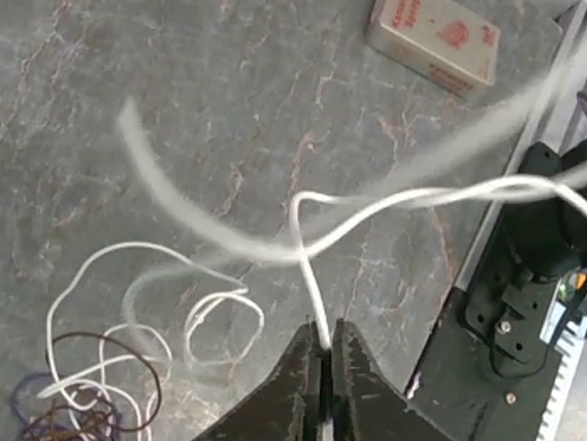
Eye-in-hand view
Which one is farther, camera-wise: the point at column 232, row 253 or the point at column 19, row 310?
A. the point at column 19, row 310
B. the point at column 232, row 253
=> B
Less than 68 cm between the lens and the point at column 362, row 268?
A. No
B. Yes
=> B
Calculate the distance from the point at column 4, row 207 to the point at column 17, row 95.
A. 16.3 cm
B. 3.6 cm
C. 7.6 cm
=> C
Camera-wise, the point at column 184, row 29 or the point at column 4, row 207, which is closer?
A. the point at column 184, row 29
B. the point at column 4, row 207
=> B
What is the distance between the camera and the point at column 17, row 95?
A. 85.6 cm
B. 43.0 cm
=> B
